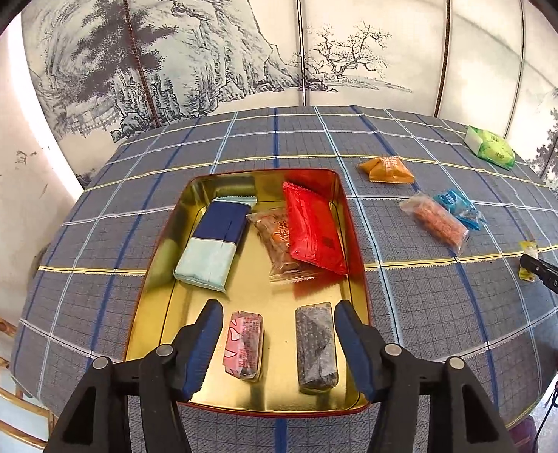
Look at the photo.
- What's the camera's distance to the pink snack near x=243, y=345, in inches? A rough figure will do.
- About 6 in
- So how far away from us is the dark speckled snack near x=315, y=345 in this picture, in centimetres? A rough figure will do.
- About 14 cm
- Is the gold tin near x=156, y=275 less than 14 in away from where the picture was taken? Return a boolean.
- True
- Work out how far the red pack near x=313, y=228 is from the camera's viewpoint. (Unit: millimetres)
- About 219 mm
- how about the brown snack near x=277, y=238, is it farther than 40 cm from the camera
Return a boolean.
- False
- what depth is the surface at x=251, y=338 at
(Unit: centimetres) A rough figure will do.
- About 15 cm
